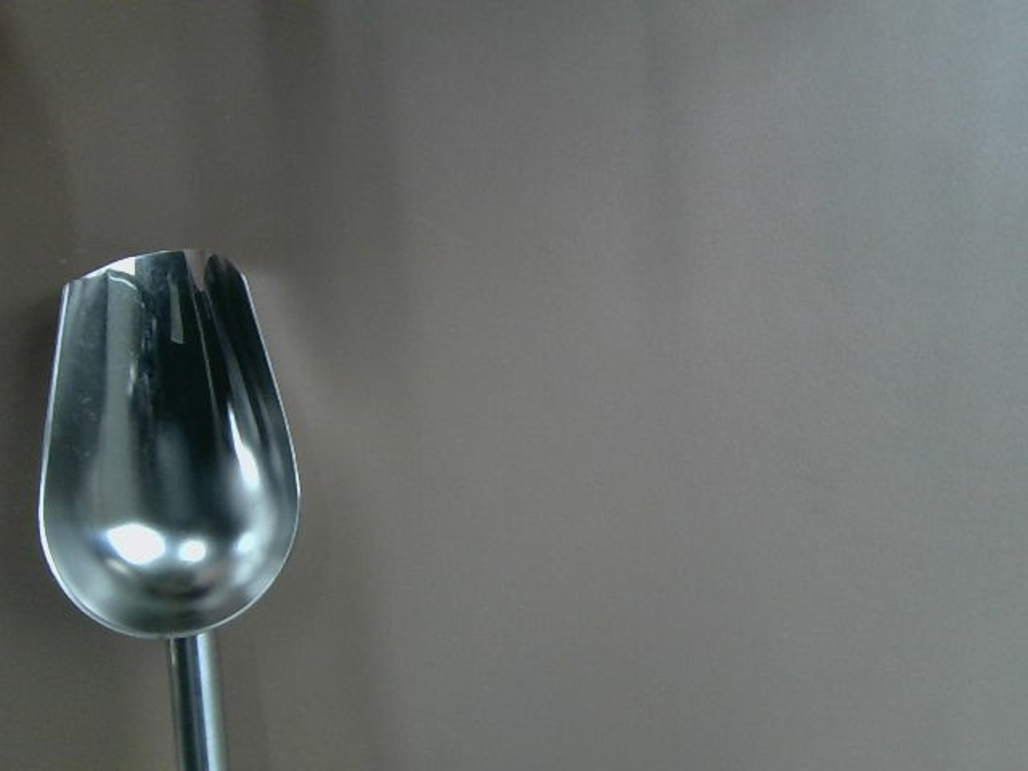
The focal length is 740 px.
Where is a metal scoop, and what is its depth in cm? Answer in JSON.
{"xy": [169, 490], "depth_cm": 28.7}
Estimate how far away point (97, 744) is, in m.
0.330
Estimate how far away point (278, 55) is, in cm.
29.5
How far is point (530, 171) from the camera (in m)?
0.305
